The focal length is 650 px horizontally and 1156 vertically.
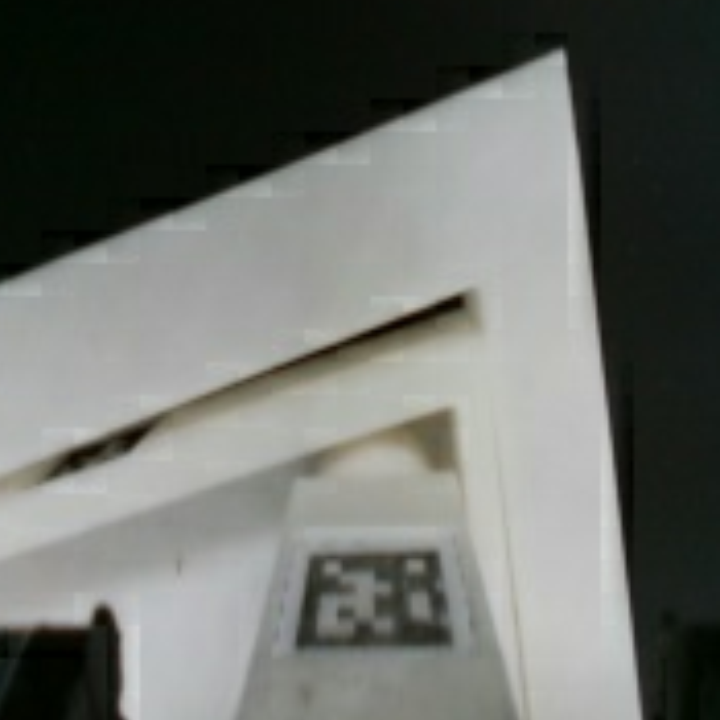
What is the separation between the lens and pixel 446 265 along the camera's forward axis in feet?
0.386

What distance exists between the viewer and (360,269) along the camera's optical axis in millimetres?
118

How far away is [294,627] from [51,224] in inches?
3.77

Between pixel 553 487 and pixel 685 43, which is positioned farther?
pixel 685 43

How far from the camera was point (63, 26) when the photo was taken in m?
0.143

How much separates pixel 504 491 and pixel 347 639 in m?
0.049

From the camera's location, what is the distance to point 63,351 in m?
0.120

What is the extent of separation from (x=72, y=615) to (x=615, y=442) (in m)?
0.126

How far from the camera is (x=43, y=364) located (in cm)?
12.0

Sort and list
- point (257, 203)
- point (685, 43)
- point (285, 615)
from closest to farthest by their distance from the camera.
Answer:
1. point (285, 615)
2. point (257, 203)
3. point (685, 43)

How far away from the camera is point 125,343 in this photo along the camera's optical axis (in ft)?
0.393

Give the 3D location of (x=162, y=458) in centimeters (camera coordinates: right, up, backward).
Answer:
(-3.7, -1.0, -12.0)

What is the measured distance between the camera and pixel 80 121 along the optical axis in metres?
0.144

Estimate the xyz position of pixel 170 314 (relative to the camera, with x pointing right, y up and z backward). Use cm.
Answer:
(-3.5, 0.5, -11.9)

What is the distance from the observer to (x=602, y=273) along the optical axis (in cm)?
14.5

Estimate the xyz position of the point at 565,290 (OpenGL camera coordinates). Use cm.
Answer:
(3.7, 0.7, -11.7)

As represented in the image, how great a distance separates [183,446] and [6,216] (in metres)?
0.061

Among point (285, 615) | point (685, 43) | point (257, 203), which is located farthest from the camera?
point (685, 43)

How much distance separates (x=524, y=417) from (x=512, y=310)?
11 mm

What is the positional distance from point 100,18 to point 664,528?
0.142 metres

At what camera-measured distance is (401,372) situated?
0.119m

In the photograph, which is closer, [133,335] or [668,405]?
[133,335]

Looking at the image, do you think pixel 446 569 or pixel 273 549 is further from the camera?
pixel 273 549
